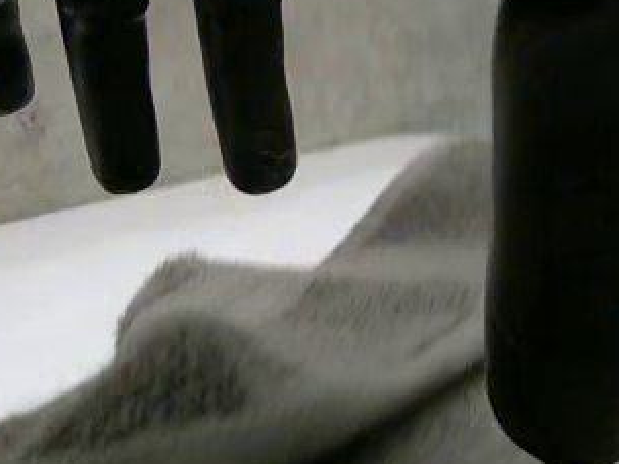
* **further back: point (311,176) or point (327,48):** point (327,48)
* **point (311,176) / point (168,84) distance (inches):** 5.9
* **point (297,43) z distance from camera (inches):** 32.3
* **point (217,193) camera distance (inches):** 27.1
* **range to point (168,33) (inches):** 28.2
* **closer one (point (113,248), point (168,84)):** point (113,248)
